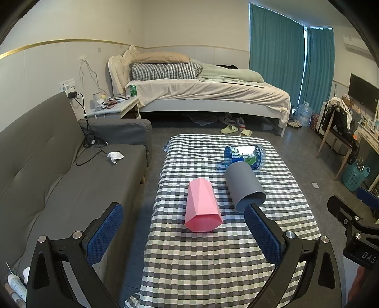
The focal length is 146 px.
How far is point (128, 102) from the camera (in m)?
1.164
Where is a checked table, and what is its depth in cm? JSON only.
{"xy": [213, 260], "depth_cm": 21.3}
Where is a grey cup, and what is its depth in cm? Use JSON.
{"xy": [244, 187], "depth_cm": 27.0}
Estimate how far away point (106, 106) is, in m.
1.066
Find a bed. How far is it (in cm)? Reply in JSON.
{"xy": [201, 94], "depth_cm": 146.1}
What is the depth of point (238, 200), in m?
0.265
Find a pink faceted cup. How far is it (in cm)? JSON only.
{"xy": [201, 205], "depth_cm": 24.3}
